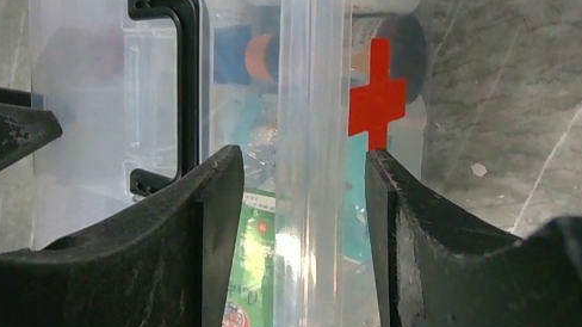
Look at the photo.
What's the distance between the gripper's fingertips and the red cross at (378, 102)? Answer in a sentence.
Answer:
The red cross at (378, 102) is located 2.4 inches from the end effector's fingertips.
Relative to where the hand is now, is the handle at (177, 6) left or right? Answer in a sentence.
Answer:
To bring the tool in line with the handle at (177, 6), nudge it left.
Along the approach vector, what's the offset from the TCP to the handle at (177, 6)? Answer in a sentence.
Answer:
The approach depth from the fingertips to the handle at (177, 6) is about 2.0 inches.
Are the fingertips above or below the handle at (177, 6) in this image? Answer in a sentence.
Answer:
In the image, the fingertips are below the handle at (177, 6).
